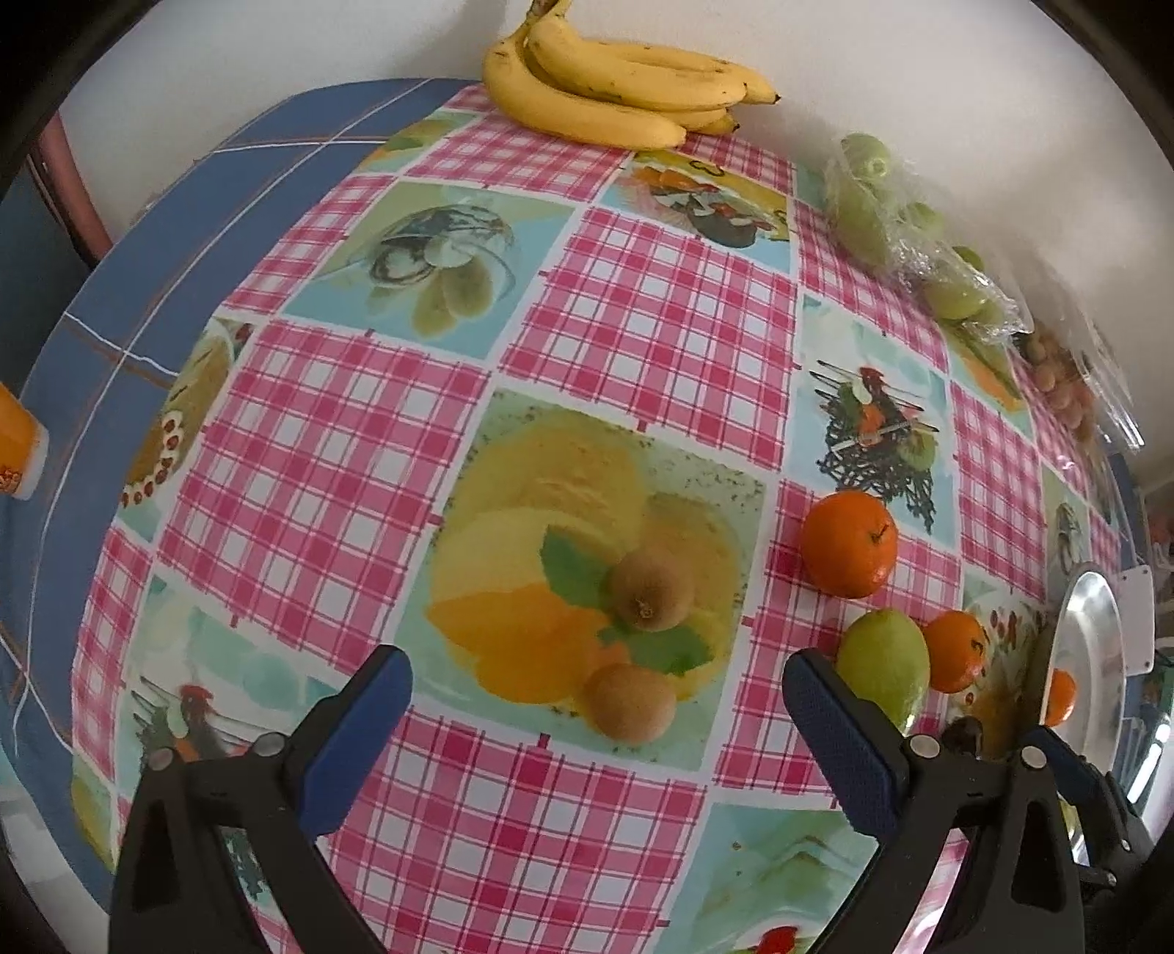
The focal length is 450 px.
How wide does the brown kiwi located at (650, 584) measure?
2.6 centimeters.
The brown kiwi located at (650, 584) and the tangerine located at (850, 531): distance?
7.2 centimeters.
